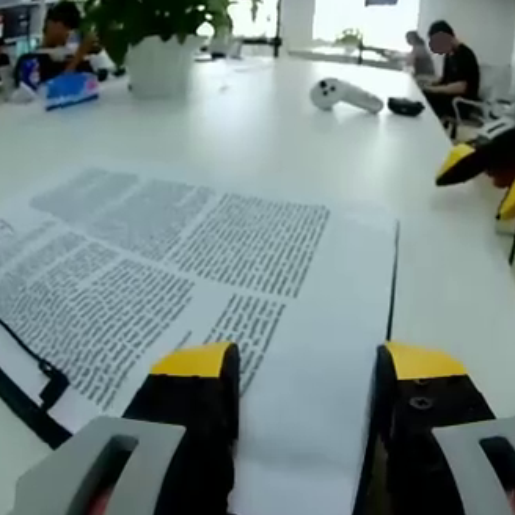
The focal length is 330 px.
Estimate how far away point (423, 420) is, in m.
0.062
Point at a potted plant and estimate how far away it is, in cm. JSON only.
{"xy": [146, 5], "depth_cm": 46.8}
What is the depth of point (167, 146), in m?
0.358
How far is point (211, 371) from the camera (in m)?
0.088
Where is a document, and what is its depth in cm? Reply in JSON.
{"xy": [118, 264], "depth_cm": 15.9}
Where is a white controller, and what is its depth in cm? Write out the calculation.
Pixel: (327, 91)
Edge pixels: (311, 93), (376, 97)
Span in the image = sqrt((376 - 311)^2 + (97 - 93)^2) = 65 px
Physical span ≈ 11.6 cm
Distance from the camera = focal length * physical span / span in the image = 330 * 11.6 / 65 = 58.9 cm
